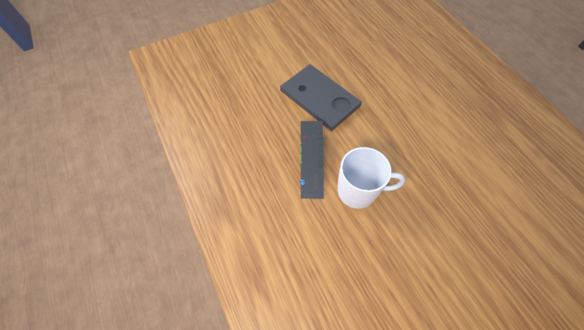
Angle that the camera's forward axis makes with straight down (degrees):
28
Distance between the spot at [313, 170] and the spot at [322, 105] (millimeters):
177
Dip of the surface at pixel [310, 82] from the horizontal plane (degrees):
0
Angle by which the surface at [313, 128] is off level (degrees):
17
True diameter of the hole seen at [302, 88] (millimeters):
21
